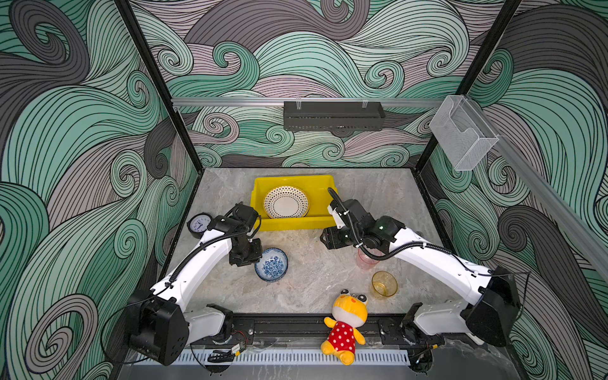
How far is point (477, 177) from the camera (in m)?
0.878
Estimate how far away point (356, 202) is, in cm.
60.2
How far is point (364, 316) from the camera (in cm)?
72.5
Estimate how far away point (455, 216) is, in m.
0.999
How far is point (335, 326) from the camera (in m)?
0.728
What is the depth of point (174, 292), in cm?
42.1
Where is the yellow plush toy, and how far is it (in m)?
(350, 311), 0.722 m
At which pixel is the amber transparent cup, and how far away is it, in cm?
(384, 285), 83.8 cm
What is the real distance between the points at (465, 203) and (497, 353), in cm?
50.6
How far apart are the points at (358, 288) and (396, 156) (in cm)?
72.6
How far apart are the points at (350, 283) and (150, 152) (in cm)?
89.9
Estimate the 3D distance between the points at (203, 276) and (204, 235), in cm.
9.3
